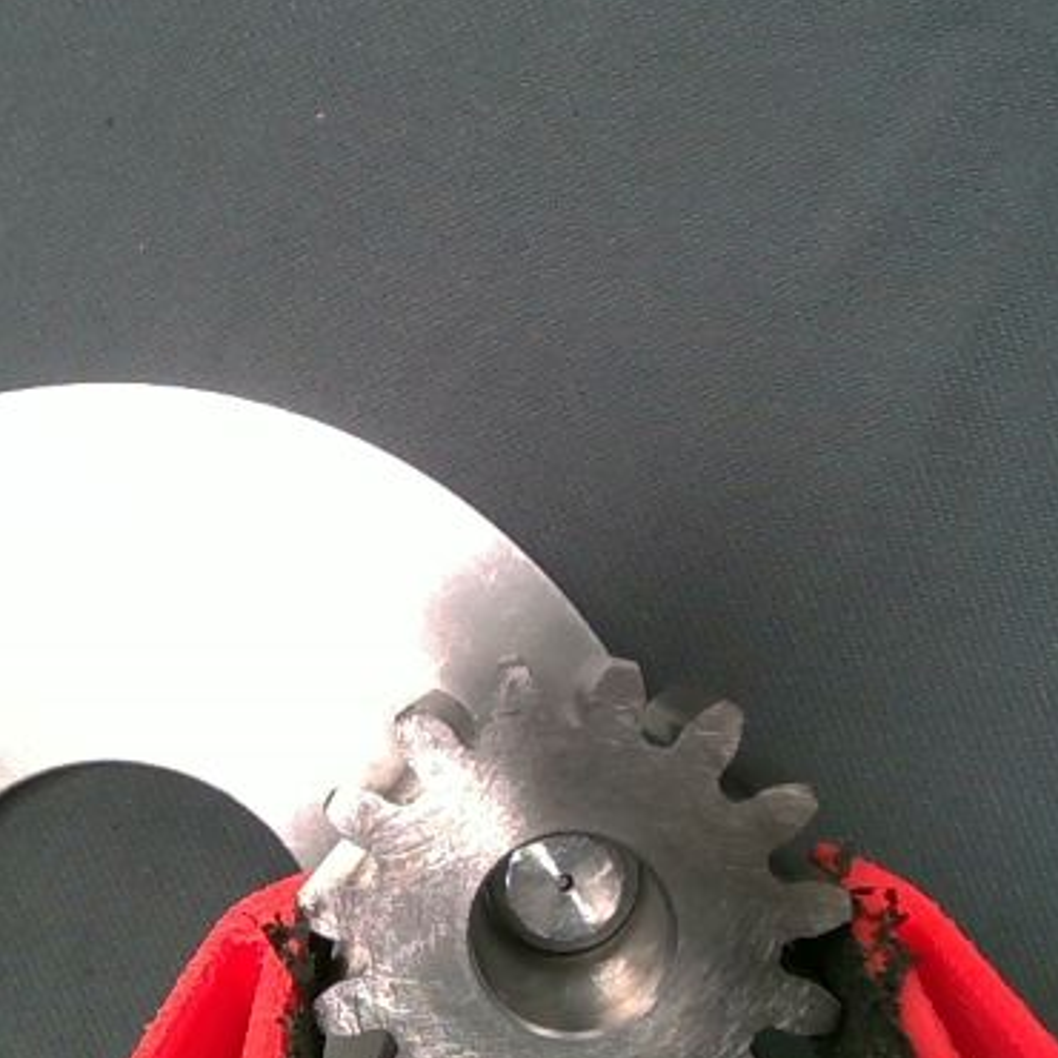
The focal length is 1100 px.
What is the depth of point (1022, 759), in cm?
13.7
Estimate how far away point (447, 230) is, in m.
0.13
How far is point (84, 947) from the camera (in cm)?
13.8
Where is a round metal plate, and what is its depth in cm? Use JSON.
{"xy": [201, 584], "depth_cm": 12.9}
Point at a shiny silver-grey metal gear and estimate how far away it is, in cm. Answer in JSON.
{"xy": [581, 1050], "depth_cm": 8.0}
